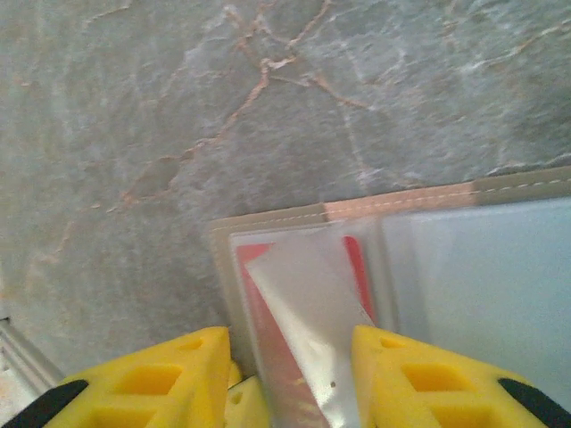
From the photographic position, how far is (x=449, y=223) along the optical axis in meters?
0.094

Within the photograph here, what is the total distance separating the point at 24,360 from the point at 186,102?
45.9cm

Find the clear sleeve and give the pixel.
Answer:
(309, 295)

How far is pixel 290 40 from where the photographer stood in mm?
115

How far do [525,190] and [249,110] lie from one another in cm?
9.3

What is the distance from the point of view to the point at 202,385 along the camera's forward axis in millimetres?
70

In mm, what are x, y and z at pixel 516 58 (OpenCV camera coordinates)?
(52, -35, 79)

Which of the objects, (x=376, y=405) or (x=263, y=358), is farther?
(x=263, y=358)

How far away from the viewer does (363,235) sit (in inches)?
4.36

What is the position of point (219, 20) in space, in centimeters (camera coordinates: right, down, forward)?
(-2.7, -7.3, 13.4)

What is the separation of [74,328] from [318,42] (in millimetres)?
310

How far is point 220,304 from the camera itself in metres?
0.163

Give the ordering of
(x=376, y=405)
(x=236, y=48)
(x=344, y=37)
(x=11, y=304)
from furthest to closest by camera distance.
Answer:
(x=11, y=304) > (x=236, y=48) > (x=344, y=37) > (x=376, y=405)

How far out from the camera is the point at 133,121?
7.21 inches

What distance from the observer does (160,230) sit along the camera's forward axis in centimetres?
18.5

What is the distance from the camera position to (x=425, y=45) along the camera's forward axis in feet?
0.297

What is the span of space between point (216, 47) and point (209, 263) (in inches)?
3.66

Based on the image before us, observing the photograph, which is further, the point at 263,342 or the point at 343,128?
the point at 263,342
